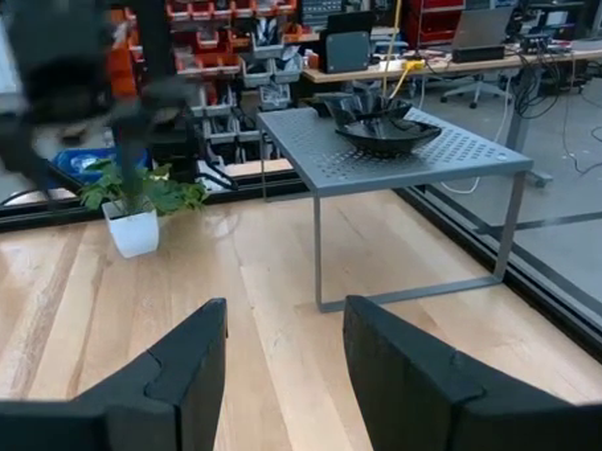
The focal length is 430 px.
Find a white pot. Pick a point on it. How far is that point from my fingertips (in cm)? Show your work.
Where the fingertips would meet: pixel (282, 314), depth ≈ 10.9 cm
White pot: pixel (134, 229), depth ≈ 59.9 cm
Ahead = object depth - fingertip depth = 59.9 - 10.9 = 49.0 cm
Right of the fingertips ≈ -15.9 cm
Down from the fingertips ≈ -3.5 cm
Total distance = sqrt(ahead^2 + right^2 + down^2) = sqrt(49.0^2 + (-15.9)^2 + (-3.5)^2) = 51.6 cm
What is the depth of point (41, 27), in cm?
27.2
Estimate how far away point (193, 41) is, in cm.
220.8
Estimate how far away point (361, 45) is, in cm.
217.7
